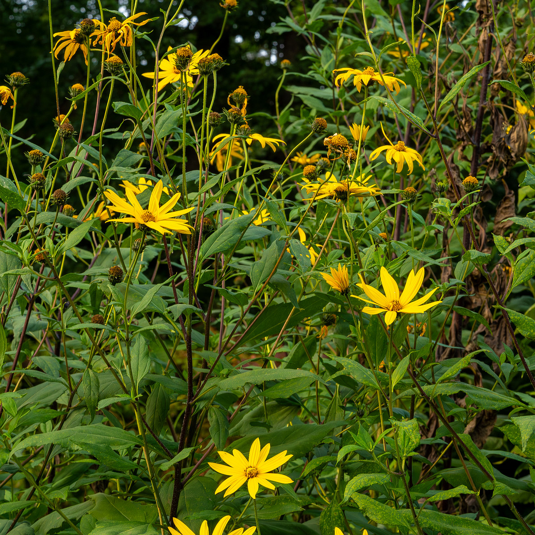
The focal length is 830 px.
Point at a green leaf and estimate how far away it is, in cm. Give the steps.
Location: (265, 376)
Edge pixels: (217, 384), (318, 375)
Apparent span = sqrt((318 - 217)**2 + (384 - 375)**2) = 101 px
Real span ~ 9.0 cm
Depth = focal length * real span / apparent span = 830 * 9.0 / 101 = 74.0 cm
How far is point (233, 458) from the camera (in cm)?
70.3
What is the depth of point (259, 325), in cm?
87.8
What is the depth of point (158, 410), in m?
0.836
